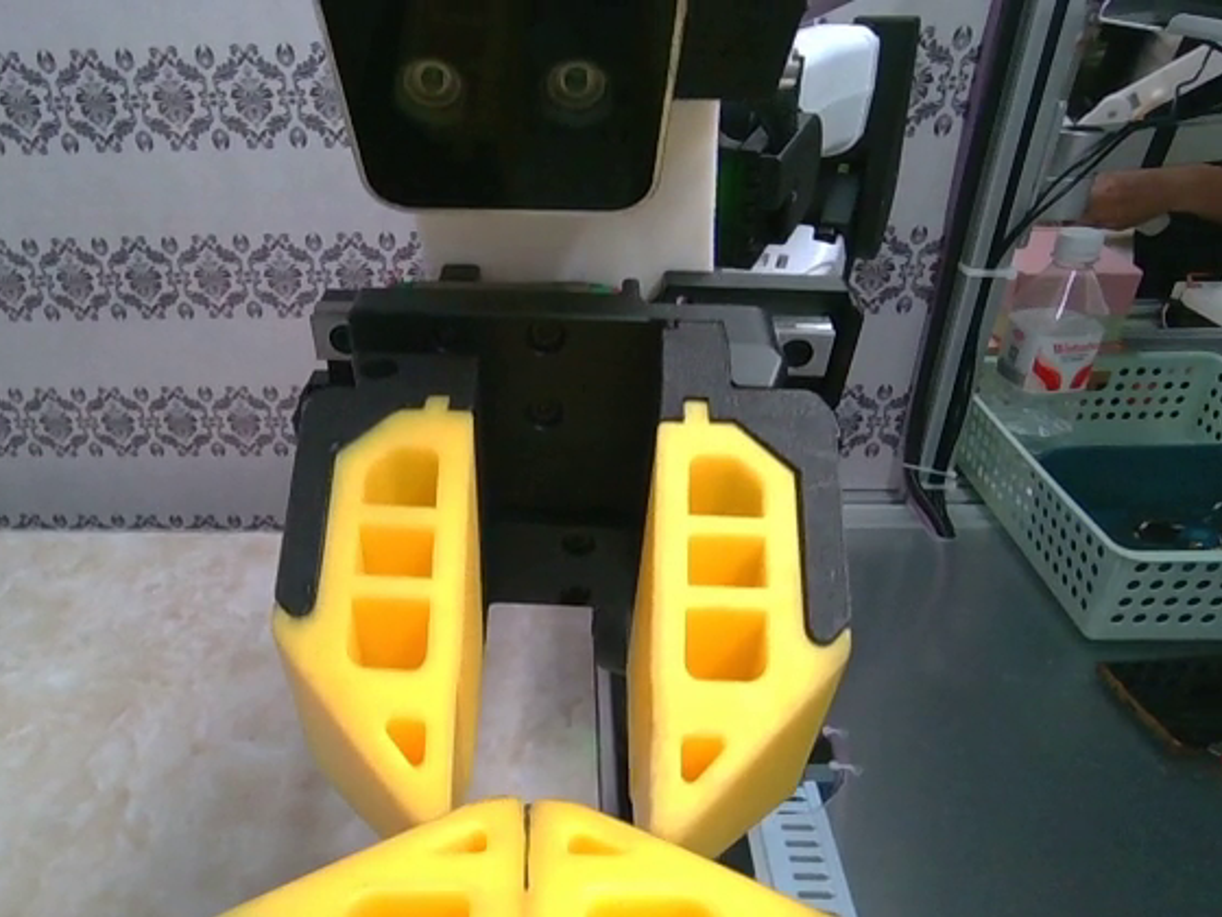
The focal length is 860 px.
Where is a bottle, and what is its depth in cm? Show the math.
Pixel: (1055, 337)
Opposite edges: (1017, 435), (1091, 229)
Span in the image = sqrt((1091 - 1017)**2 + (435 - 229)**2) = 219 px
Physical span ~ 16.5 cm
Distance from the camera = focal length * physical span / span in the image = 860 * 16.5 / 219 = 64.8 cm
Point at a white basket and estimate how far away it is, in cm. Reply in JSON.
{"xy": [1148, 398], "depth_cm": 81.9}
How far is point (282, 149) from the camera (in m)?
0.649
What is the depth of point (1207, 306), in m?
1.059
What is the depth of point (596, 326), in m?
0.140
